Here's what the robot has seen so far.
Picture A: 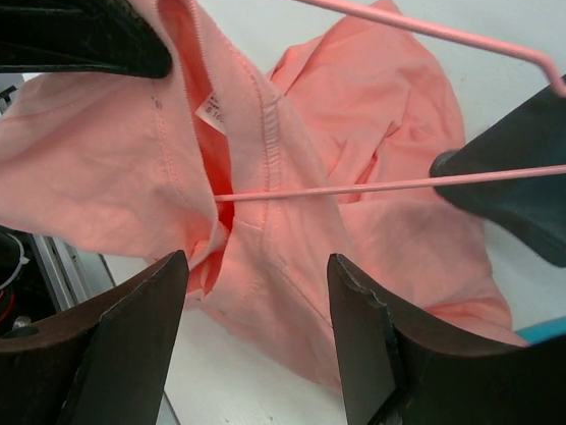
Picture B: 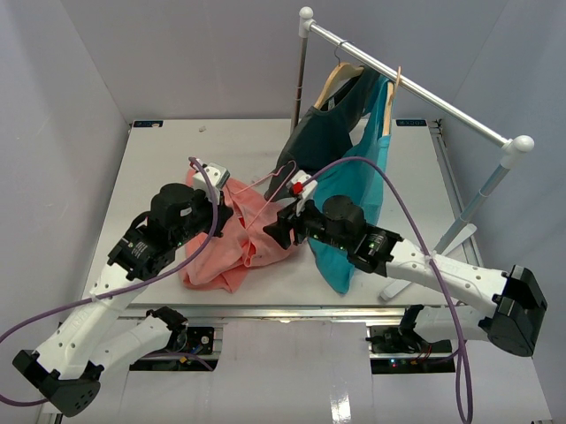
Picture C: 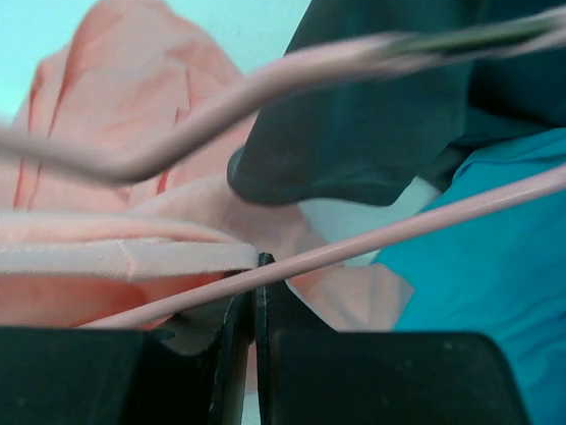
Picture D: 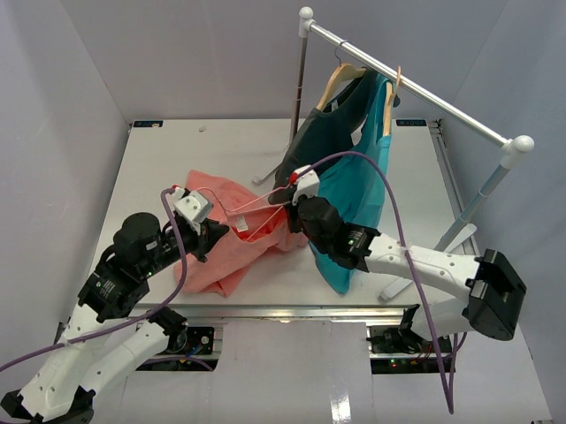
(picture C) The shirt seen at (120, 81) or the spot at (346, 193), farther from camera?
the shirt seen at (120, 81)
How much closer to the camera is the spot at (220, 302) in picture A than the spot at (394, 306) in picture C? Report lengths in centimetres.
6.3 centimeters
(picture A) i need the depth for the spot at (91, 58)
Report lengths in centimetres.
around 15.3 centimeters
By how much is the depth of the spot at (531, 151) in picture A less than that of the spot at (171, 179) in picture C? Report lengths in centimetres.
15.4 centimeters
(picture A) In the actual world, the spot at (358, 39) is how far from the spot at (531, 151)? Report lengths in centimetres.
around 34.5 centimeters
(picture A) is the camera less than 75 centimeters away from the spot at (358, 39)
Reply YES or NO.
YES
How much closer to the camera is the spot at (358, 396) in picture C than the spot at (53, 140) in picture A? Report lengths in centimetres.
17.0 centimeters
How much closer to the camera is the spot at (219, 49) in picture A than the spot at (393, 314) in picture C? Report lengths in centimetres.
14.0 centimeters
